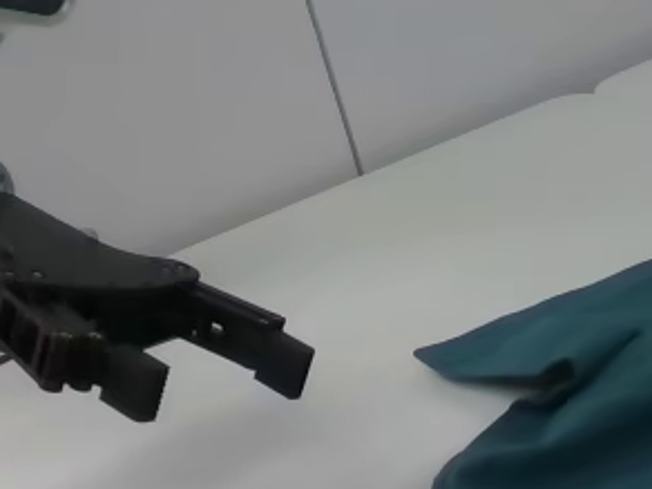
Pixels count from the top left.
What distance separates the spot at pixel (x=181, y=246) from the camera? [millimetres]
949
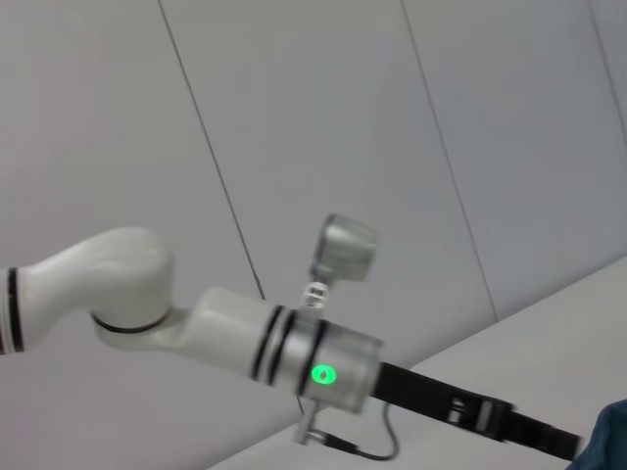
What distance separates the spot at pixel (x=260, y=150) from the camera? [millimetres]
898
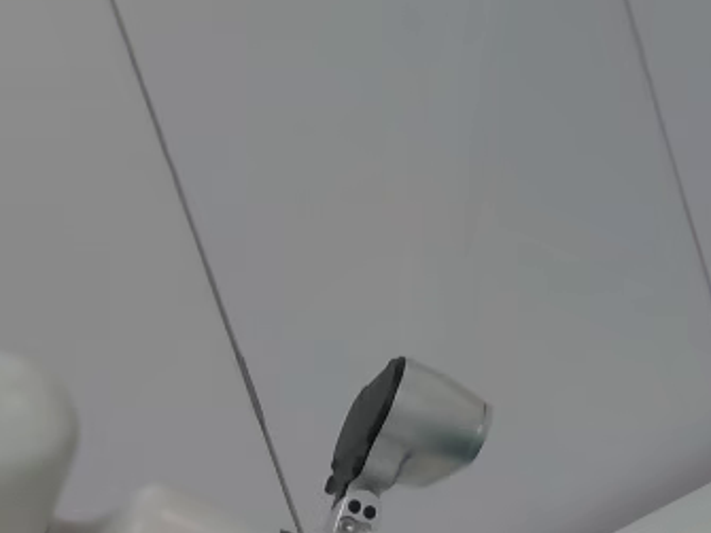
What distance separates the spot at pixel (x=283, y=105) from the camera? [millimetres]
911
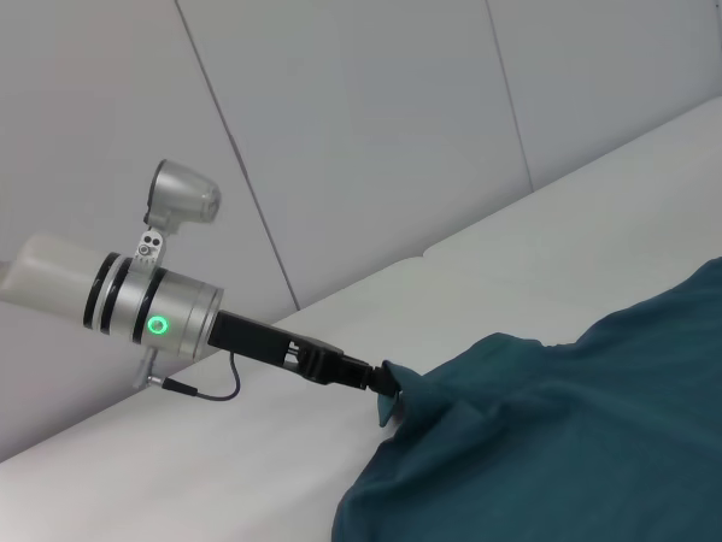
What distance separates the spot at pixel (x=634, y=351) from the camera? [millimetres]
587
